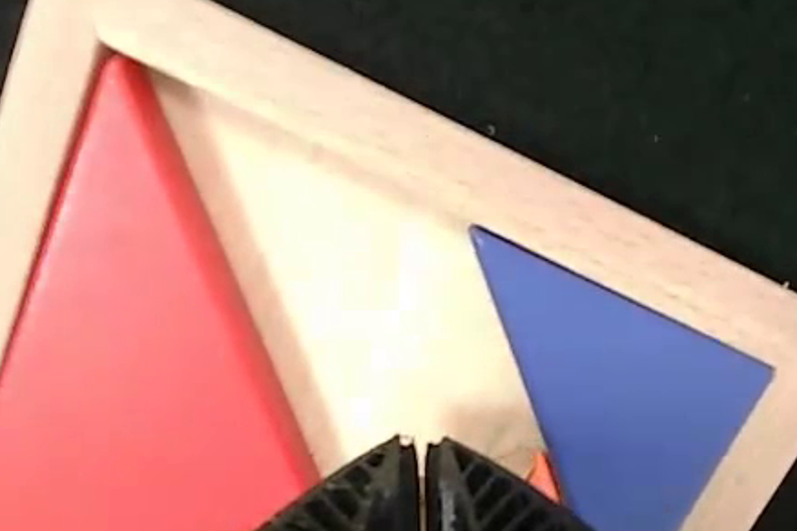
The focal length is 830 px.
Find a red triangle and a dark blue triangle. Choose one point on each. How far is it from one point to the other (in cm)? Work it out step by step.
Red triangle: at (103, 351), depth: about 12.4 cm
Dark blue triangle: at (622, 389), depth: about 12.7 cm
Offset across the image: about 7.8 cm
Depth offset = 12.7 - 12.4 = 0.3 cm
Distance = sqrt(offset across the image^2 + depth offset^2) = sqrt(7.8^2 + 0.3^2) = 7.8 cm
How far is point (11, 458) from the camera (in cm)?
12.8
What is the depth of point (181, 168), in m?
0.120
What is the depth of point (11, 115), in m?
0.115
